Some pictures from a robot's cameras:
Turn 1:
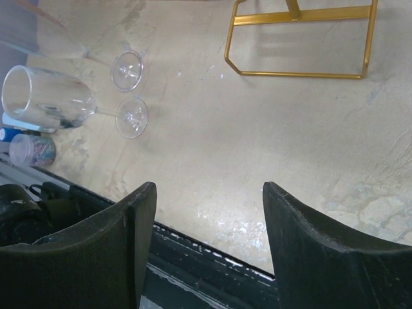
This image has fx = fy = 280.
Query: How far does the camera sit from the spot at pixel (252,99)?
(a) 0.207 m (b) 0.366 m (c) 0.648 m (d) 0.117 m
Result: (b)
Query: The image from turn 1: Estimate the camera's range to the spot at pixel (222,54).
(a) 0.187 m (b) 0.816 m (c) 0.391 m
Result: (c)
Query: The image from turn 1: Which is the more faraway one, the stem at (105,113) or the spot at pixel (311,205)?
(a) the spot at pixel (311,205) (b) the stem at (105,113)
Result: (b)
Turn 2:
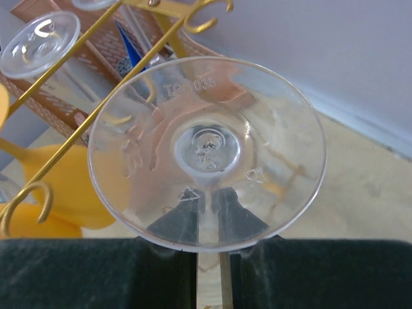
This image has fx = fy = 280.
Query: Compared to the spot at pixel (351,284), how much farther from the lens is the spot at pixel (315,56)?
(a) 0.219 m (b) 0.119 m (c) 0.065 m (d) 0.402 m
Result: (d)
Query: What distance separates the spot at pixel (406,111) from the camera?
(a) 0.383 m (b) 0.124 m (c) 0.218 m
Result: (a)
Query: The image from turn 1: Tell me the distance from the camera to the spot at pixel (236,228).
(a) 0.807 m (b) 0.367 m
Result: (b)
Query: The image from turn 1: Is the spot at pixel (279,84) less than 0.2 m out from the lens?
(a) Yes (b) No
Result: (b)
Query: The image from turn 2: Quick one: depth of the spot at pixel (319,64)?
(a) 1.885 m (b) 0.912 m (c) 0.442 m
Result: (c)
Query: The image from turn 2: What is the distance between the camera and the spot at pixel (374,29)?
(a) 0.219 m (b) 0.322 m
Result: (b)
